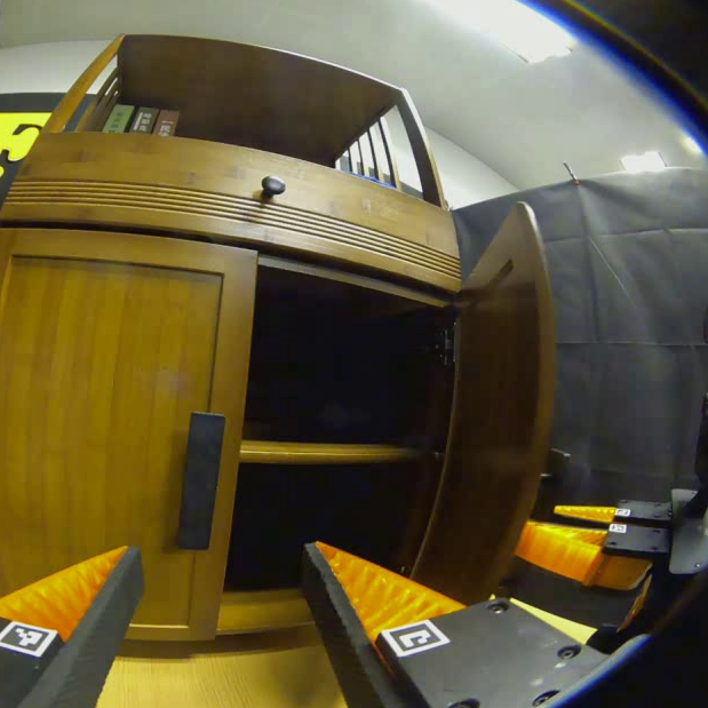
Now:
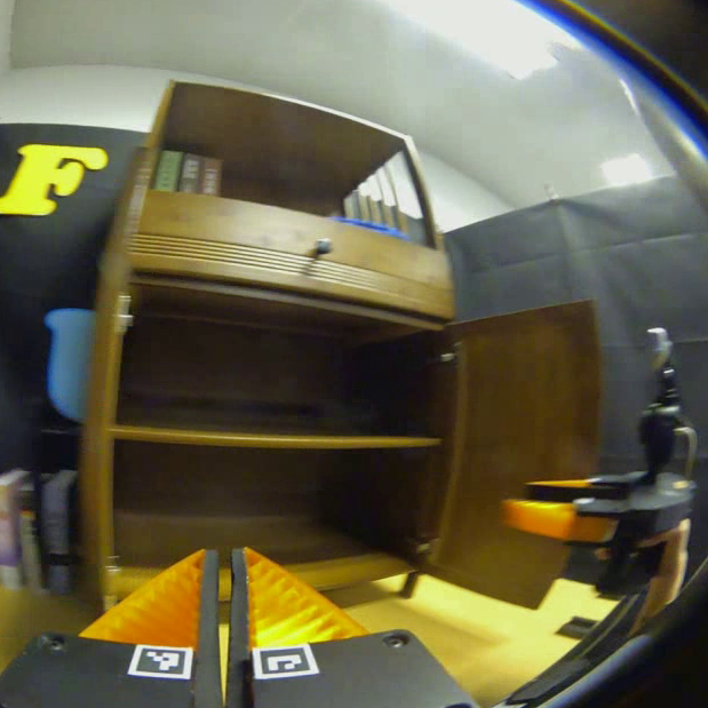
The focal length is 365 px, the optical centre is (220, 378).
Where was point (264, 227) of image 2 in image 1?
[199, 165]
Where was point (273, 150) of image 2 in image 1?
[246, 103]
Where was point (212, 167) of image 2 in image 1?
[167, 119]
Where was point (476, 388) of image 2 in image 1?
[485, 388]
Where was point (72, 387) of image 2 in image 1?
hidden
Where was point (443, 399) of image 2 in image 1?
[441, 401]
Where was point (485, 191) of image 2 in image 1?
[500, 178]
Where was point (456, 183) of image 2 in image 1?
[469, 166]
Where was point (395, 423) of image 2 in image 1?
[376, 425]
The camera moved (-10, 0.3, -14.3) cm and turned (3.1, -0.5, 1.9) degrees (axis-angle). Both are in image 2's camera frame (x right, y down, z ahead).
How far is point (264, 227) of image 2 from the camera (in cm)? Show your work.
In image 1: (199, 165)
Lens distortion: too large to triangulate
Estimated depth: about 51.1 cm
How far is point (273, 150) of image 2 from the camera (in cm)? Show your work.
In image 1: (246, 103)
Lens distortion: too large to triangulate
Estimated depth: about 79.3 cm
